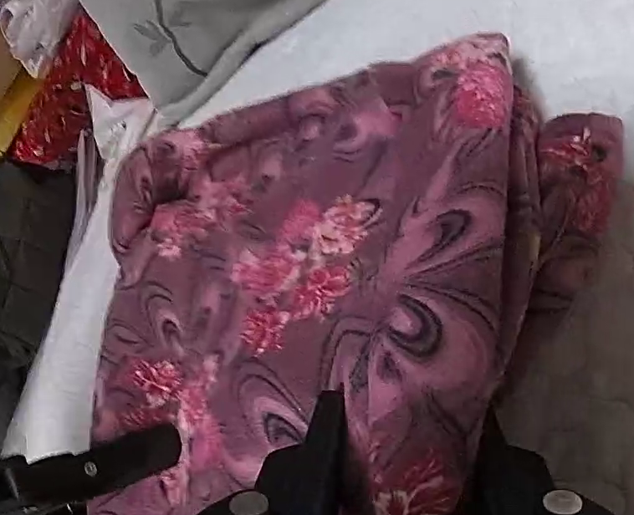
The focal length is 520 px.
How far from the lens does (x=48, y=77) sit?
810 mm

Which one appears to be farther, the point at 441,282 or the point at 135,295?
the point at 135,295

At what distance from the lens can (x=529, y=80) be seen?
0.173m

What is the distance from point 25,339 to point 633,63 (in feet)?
2.555

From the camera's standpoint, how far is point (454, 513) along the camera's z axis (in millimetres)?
87

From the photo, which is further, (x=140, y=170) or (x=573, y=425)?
(x=140, y=170)

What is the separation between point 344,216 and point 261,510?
3.99 inches

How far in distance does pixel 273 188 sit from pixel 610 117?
0.423ft

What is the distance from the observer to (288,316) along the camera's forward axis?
15.7 centimetres

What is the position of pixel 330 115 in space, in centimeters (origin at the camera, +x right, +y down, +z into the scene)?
(0.4, -5.5, 19.4)

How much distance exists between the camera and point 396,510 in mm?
90

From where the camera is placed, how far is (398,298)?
0.378 ft

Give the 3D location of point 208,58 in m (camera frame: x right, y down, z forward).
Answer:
(-0.102, -0.179, 0.437)

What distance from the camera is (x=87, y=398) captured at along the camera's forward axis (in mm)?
405

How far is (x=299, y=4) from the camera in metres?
0.367

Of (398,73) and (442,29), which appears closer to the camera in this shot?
(398,73)

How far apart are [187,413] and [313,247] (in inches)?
3.13

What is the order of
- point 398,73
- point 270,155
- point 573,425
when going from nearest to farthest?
point 573,425 < point 398,73 < point 270,155

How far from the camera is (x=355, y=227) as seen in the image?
0.505 feet

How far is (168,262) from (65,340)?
1.342 feet

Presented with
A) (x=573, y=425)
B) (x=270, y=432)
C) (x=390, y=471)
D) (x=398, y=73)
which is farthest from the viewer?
(x=398, y=73)

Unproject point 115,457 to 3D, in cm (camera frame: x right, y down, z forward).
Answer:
(-7.7, 7.2, 17.0)

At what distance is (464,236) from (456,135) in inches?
1.36
